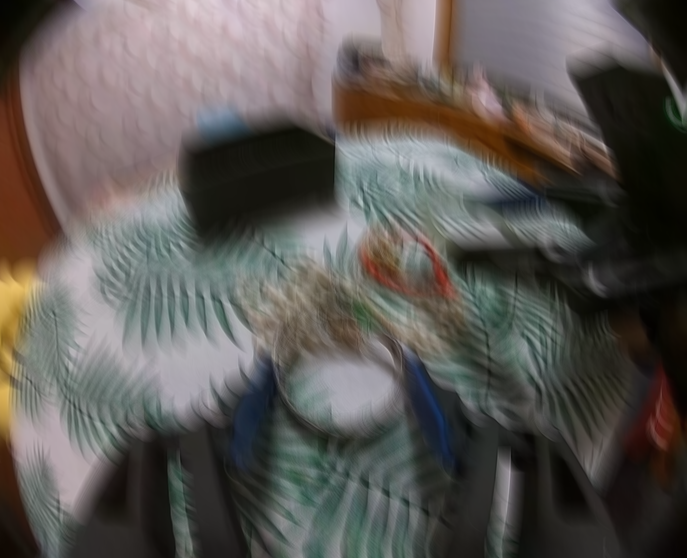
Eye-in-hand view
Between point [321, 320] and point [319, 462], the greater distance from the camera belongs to point [321, 320].
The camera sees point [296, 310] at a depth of 142 millimeters.
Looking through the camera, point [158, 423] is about 103 millimeters away.
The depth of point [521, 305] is 161 millimeters.
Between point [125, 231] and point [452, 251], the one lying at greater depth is point [125, 231].
